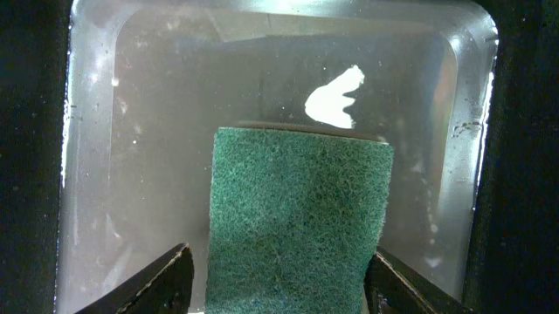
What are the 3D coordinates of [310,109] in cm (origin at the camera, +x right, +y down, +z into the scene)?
(1.3, -1.9, 11.4)

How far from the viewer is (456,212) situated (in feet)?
0.366

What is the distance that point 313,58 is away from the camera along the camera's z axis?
113 millimetres

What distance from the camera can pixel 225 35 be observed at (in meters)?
0.116

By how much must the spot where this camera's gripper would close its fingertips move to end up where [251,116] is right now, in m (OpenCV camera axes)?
(-0.010, -0.051, 0.022)

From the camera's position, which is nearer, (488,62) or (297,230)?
(297,230)

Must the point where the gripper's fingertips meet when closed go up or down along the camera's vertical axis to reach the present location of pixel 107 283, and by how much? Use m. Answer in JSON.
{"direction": "down", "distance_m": 0.023}

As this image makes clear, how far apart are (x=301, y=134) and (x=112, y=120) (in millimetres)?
87

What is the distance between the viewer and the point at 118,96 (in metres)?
0.121

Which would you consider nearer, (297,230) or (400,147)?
(297,230)

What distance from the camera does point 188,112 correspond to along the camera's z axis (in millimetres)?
119

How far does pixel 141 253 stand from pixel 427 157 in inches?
5.00

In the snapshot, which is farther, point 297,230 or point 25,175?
point 25,175

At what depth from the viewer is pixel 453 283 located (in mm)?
113

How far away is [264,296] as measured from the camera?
88 mm

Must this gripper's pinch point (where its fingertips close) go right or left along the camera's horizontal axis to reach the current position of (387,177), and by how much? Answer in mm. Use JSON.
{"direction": "right", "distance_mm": 34}

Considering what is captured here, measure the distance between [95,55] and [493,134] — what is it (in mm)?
164

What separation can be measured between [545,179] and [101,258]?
0.556 ft

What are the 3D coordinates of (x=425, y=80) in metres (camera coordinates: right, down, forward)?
(0.058, -0.029, 0.110)

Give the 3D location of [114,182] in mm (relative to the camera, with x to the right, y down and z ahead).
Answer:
(-71, 12, 123)

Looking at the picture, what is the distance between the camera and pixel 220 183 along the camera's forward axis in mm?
88

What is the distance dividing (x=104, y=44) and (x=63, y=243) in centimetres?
9.1

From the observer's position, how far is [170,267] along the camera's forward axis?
0.077m

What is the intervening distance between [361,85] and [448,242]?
0.235ft

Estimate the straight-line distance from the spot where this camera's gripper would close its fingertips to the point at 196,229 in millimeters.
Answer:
44
